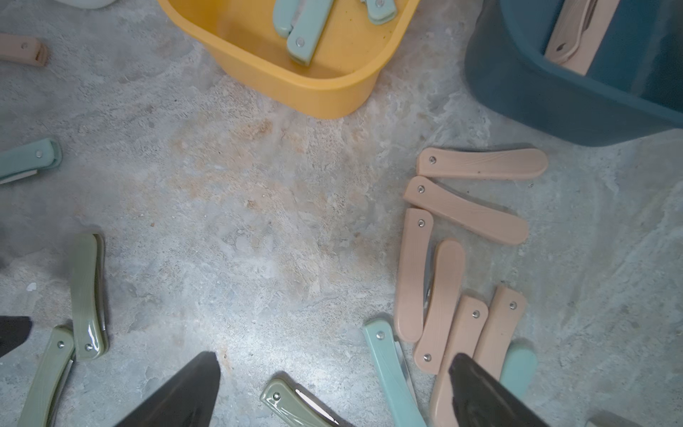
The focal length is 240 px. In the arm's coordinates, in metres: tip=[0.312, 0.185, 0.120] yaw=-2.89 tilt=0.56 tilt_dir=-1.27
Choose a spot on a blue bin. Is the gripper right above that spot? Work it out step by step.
Blue bin: pixel (503, 72)
Where the gripper would land: (337, 302)
Offset right in the picture: about 0.111 m
Offset up in the picture: about 0.150 m
Picture right, in the arm's axes = (cos(yaw), sin(yaw)) = (cos(-2.89), sin(-2.89)) = (-0.969, -0.249)
Picture up, in the arm's axes = (-sin(yaw), cos(yaw)) = (0.249, -0.969)
Move = offset right * picture right + offset up * picture up = 0.111 * (-0.969, -0.249) + 0.150 * (0.249, -0.969) = (-0.070, -0.173) m
New position = tip + move = (0.312, 0.185) + (-0.070, -0.173) = (0.242, 0.012) m
Length of the move = sqrt((-0.070)^2 + (-0.173)^2) = 0.187 m
Lined up (within 0.02 m)? 0.187 >= 0.02, so no
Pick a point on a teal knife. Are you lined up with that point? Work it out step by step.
Teal knife: pixel (385, 349)
Where the gripper would land: (337, 302)
Offset right in the picture: about 0.039 m
Offset up in the picture: about -0.033 m
Picture right, in the arm's axes = (cos(yaw), sin(yaw)) = (cos(-2.89), sin(-2.89)) = (-0.969, -0.249)
Picture up, in the arm's axes = (-sin(yaw), cos(yaw)) = (0.249, -0.969)
Move = offset right * picture right + offset up * picture up = 0.039 * (-0.969, -0.249) + (-0.033) * (0.249, -0.969) = (-0.046, 0.022) m
New position = tip + move = (0.312, 0.185) + (-0.046, 0.022) = (0.266, 0.207) m
Length of the move = sqrt((-0.046)^2 + 0.022^2) = 0.051 m
Lined up (within 0.02 m)? 0.051 >= 0.02, so no
